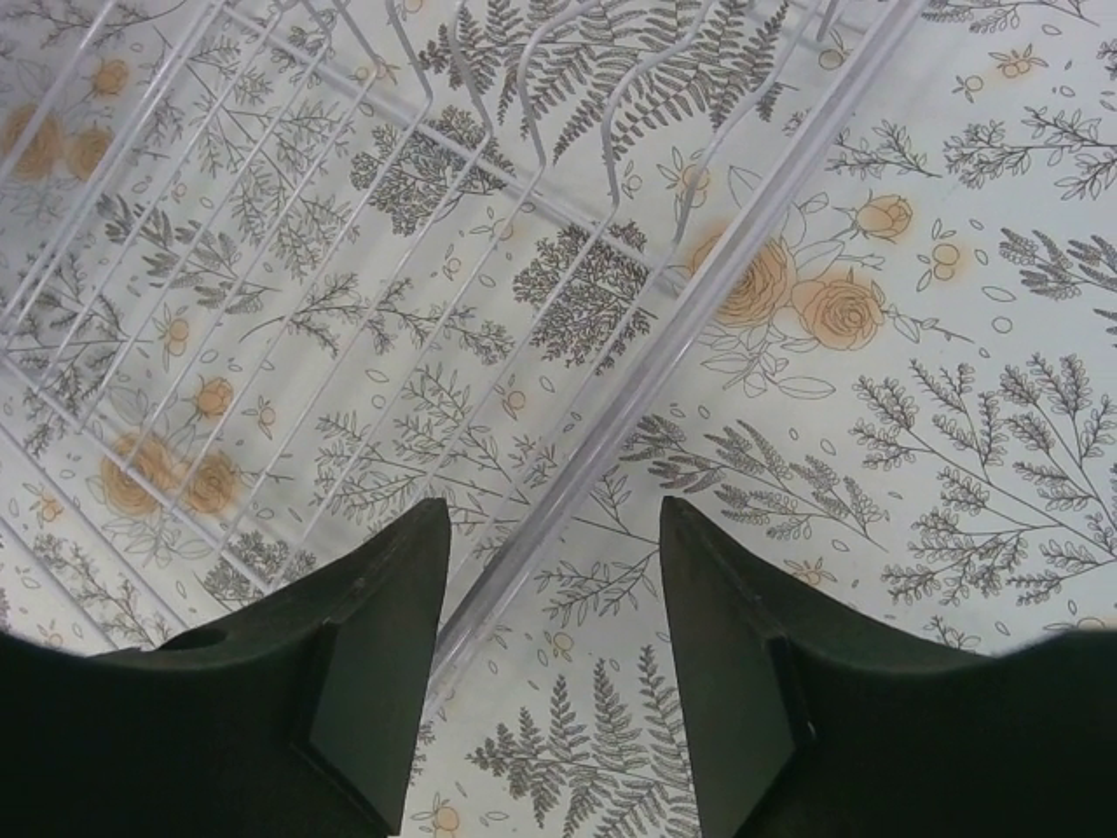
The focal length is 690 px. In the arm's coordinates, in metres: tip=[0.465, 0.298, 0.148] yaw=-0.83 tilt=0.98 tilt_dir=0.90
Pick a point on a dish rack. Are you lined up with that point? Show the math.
Dish rack: at (323, 175)
Spot straight below the gripper: (630, 502)
Error right in the picture ≈ -0.137 m
Error up in the picture ≈ 0.147 m
Picture right, in the arm's axes = (cos(yaw), sin(yaw)) = (cos(-0.83), sin(-0.83)) = (0.675, -0.738)
Picture up, in the arm's axes = (-sin(yaw), cos(yaw)) = (0.738, 0.675)
Move = error right × picture right + error up × picture up = -0.137 × (0.675, -0.738) + 0.147 × (0.738, 0.675) = (0.016, 0.200) m
Target = tip + move = (0.465, 0.298) + (0.016, 0.200) = (0.481, 0.498) m
Distance to move = √(0.016² + 0.200²) = 0.201 m
Lined up (within 0.02 m)? 0.201 ≥ 0.02, so no
